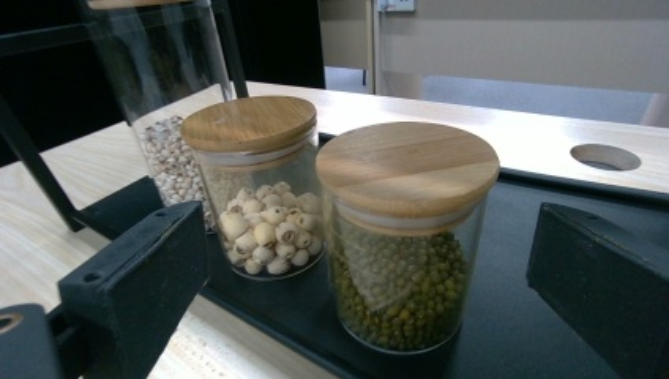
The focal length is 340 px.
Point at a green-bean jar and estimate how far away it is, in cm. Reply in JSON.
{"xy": [403, 243], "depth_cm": 14.7}
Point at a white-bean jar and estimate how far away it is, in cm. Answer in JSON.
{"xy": [257, 190], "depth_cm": 20.4}
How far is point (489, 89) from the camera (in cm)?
191.4
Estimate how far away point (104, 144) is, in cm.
49.0
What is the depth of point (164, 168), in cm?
24.5
